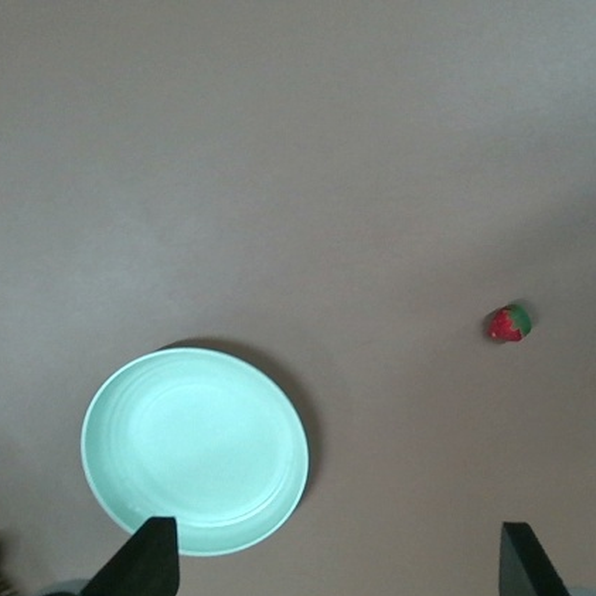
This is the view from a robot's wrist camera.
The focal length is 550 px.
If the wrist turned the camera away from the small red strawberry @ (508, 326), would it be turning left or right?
left

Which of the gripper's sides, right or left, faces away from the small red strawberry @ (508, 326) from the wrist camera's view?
left

